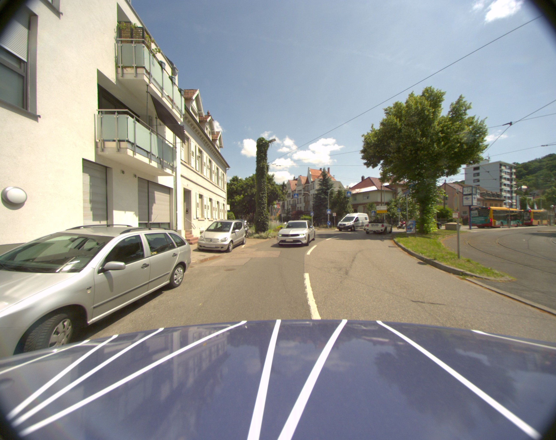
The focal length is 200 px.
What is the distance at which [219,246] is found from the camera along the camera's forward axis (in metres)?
9.43

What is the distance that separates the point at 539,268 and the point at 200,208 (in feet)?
58.5

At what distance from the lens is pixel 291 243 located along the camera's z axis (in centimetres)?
1178

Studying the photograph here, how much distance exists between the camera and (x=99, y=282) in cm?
269

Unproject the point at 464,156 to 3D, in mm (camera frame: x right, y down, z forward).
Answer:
(13626, -4811, 14321)

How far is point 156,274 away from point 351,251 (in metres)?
8.05

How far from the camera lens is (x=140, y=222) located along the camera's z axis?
28.2ft

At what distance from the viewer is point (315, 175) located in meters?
65.1

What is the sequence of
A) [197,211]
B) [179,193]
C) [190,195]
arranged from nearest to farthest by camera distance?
[179,193] → [190,195] → [197,211]

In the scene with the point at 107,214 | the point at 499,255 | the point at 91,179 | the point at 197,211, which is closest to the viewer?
the point at 91,179

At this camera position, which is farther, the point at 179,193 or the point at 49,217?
the point at 179,193

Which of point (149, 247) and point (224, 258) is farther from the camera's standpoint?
point (224, 258)

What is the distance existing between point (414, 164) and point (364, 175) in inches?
1311

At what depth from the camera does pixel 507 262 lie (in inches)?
285

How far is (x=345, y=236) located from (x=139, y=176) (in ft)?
46.1

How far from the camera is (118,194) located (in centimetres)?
715

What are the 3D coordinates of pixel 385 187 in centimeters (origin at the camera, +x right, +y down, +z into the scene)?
(2106, -676, 3864)

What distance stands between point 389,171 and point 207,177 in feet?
63.9

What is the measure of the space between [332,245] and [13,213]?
11.4 m

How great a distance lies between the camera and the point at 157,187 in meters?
9.84

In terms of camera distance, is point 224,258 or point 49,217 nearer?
point 49,217

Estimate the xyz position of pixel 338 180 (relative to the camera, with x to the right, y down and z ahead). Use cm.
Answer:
(1986, -1395, 6494)

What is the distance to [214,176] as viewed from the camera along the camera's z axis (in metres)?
19.1
